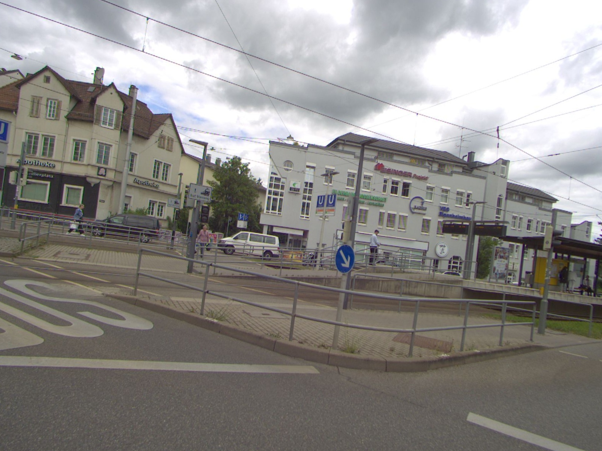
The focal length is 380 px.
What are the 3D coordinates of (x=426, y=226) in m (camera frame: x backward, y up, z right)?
(-38.45, -0.07, 12.94)

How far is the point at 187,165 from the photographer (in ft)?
170

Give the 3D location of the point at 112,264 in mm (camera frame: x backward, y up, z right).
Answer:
(-11471, -1169, -5780)

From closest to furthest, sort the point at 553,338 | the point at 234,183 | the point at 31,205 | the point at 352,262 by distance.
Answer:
the point at 352,262, the point at 553,338, the point at 31,205, the point at 234,183

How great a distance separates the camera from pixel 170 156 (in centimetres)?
3953

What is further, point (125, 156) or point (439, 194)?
point (439, 194)

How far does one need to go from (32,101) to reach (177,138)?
12.6 m

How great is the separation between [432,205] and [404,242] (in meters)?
4.74

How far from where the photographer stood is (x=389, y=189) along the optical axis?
37492mm

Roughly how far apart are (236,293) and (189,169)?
4501cm

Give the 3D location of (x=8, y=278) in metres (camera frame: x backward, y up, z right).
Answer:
(-7.39, -1.02, -5.78)

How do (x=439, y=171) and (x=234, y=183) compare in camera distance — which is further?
(x=234, y=183)

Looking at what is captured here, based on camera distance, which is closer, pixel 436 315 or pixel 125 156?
pixel 436 315

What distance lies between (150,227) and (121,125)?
12129mm

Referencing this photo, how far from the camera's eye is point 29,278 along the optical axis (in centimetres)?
778

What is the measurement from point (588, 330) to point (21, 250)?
16901 mm

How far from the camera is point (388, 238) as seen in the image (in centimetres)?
3737

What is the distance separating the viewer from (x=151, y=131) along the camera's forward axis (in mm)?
37125

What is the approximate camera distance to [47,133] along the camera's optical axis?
32.3 meters

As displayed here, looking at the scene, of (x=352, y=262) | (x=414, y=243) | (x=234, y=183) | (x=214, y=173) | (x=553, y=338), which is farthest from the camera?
(x=214, y=173)

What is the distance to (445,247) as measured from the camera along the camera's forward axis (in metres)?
38.6

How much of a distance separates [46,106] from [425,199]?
35734mm

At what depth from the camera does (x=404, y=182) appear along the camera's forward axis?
125ft
